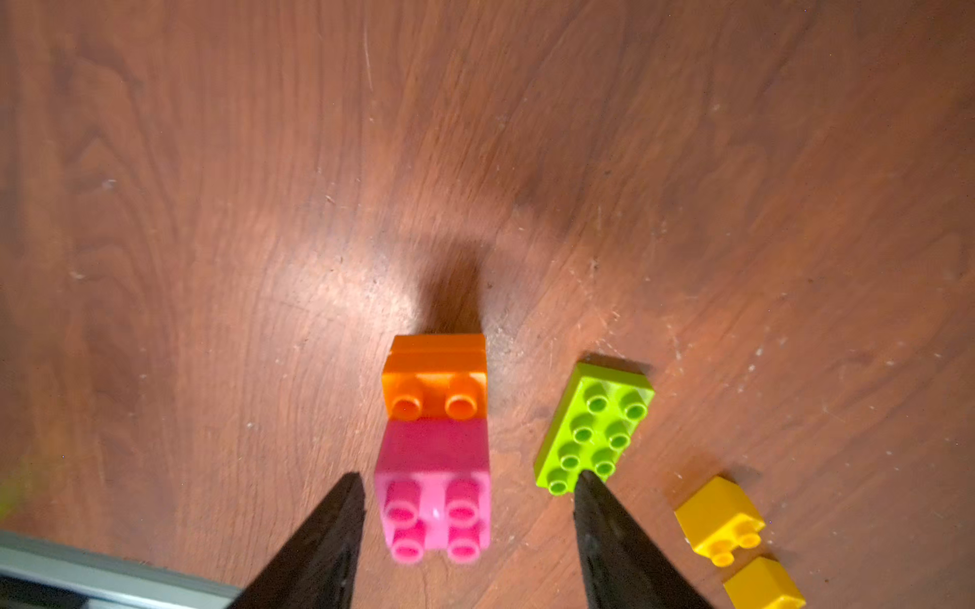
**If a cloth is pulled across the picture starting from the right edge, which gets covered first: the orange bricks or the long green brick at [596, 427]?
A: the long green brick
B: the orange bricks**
A

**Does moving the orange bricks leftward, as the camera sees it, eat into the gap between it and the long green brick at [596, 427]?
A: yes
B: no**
B

